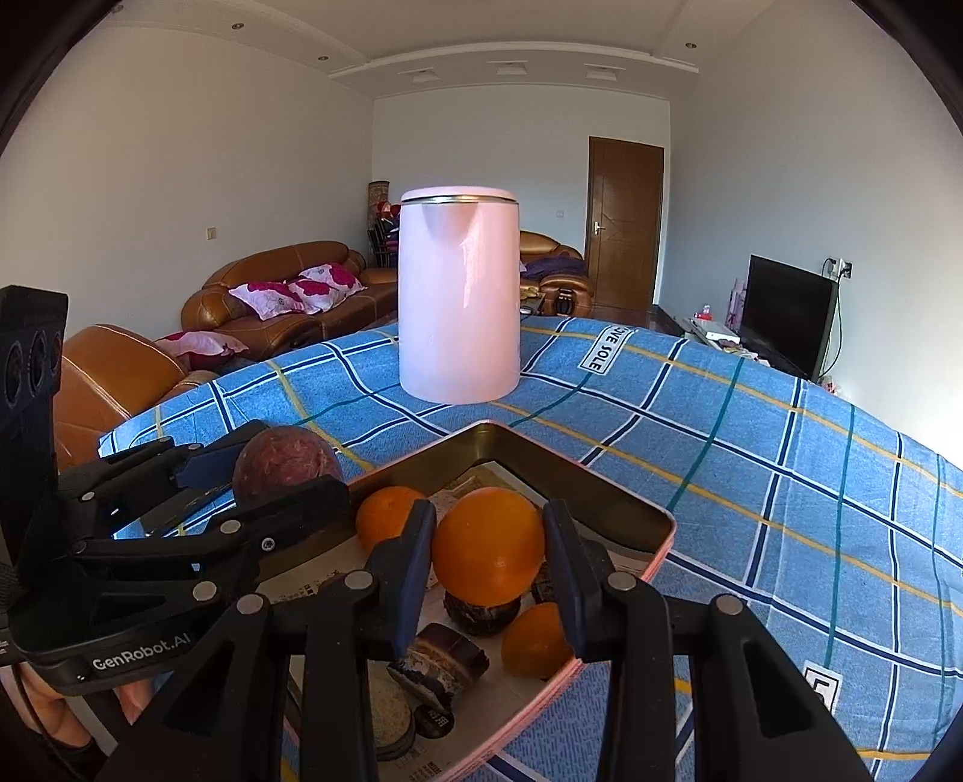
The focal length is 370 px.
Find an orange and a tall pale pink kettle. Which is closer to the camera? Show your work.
Orange: at (489, 541), depth ≈ 10.3 cm
Tall pale pink kettle: at (459, 335), depth ≈ 34.9 cm
Depths: 10.3 < 34.9
Closer: orange
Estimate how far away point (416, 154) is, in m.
3.524
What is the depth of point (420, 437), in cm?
31.7
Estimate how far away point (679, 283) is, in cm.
326.4
